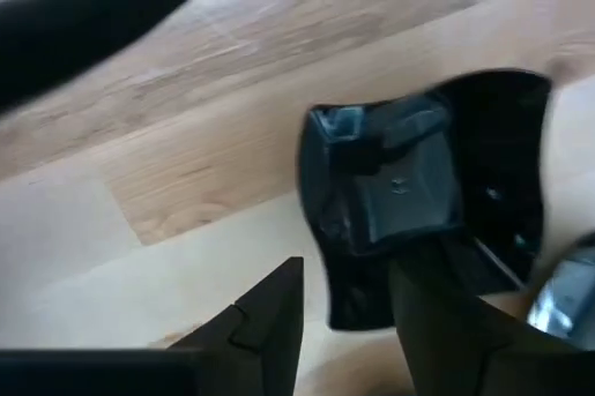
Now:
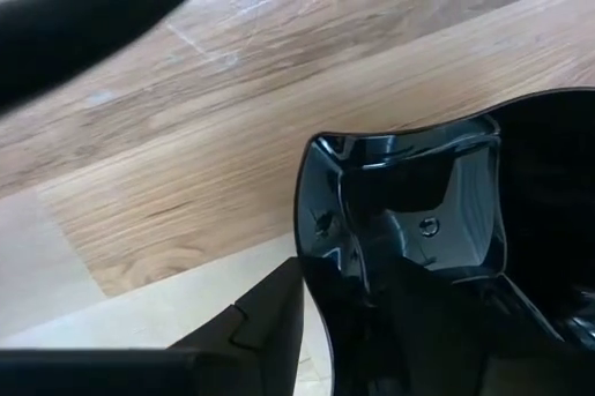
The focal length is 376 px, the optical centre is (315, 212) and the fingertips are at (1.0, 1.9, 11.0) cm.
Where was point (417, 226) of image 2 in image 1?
[392, 186]
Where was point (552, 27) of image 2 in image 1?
[497, 27]
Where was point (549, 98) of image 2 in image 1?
[480, 78]
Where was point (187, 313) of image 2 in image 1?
[210, 260]
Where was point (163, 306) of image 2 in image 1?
[190, 255]
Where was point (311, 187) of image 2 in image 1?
[310, 153]
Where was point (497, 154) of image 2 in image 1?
[450, 126]
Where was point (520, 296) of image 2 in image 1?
[477, 243]
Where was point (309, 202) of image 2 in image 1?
[308, 166]
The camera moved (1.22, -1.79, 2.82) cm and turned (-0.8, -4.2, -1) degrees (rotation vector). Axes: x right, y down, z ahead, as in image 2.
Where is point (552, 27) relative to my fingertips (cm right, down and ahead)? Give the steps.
Same point in image 1: (497, 27)
Lens distortion: small, but the parallax is too slight for a reliable depth
Estimated depth: about 11.1 cm
Right of the camera: about 7.1 cm
Down from the camera: about -5.6 cm
From the fingertips = (right, down, depth) - fingertips = (7.1, -5.6, 11.1) - (1.0, 1.9, 11.0) = (6.1, -7.5, 0.1) cm
Between the fingers? no
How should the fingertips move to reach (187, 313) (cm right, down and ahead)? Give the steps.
Same point in image 1: (210, 260)
Lens distortion: small
Without the rotation = (210, 260) rotated by (0.8, 4.2, 1) degrees = (239, 252)
Disparity in y = 252 - 313 = -61 px
Pixels from centre = 252 - 212 = 40 px
Depth = (focal length * move down - pixels from centre * move ahead) / disparity = (376 * (-1.79) - 40 * 2.82) / (-61) = (-673.04 - 112.8) / (-61) = -785.84 / (-61) = 12.9 cm
Right of the camera = (x - centre x) * depth / focal length = (187 - 315) * 12.9 / 376 = -4.4 cm
Down from the camera = (y - centre y) * depth / focal length = (313 - 212) * 12.9 / 376 = 3.5 cm
From the fingertips = (right, down, depth) - fingertips = (-4.4, 3.5, 12.9) - (1.0, 1.9, 11.0) = (-5.4, 1.6, 1.9) cm
Between the fingers? no
